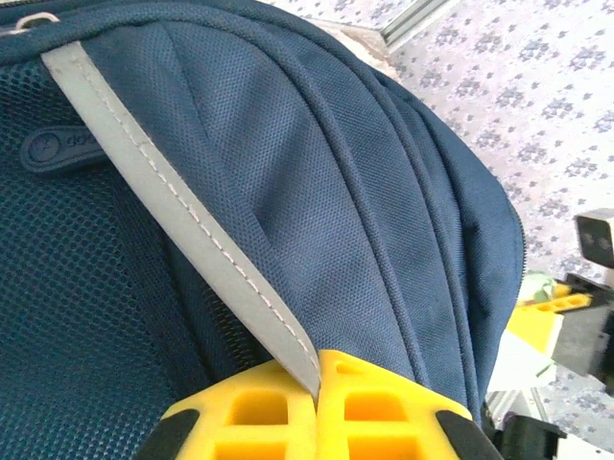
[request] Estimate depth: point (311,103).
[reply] about 11.3 centimetres
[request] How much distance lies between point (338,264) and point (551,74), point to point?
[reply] about 77.7 centimetres
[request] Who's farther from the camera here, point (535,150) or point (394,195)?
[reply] point (535,150)
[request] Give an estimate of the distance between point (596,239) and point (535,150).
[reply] about 52.6 centimetres
